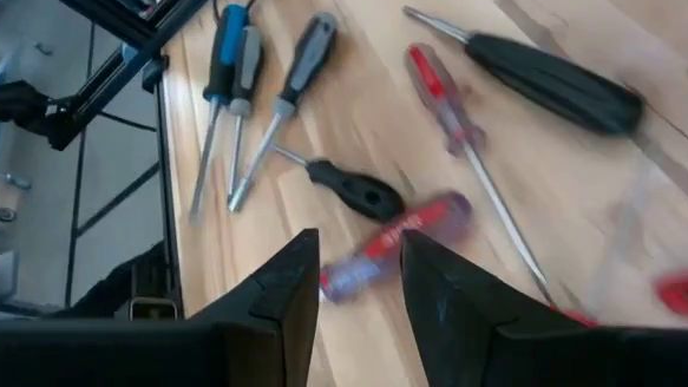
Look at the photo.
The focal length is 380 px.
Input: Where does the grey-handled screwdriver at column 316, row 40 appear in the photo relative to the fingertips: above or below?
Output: The grey-handled screwdriver at column 316, row 40 appears above the fingertips in the photo.
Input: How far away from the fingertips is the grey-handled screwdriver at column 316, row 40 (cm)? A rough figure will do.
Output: I estimate 27 cm.
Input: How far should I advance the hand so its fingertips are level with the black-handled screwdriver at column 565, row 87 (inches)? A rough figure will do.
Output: Still 5 in.
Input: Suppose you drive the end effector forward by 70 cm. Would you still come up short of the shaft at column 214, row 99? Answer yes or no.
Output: No.
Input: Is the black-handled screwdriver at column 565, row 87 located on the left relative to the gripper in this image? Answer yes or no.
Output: No.
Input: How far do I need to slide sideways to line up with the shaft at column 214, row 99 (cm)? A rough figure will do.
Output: Around 13 cm to the left.
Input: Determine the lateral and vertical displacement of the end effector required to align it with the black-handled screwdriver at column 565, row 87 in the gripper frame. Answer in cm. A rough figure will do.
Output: You'd move 12 cm to the right and 3 cm up.
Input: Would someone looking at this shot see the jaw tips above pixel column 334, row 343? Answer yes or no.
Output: Yes.
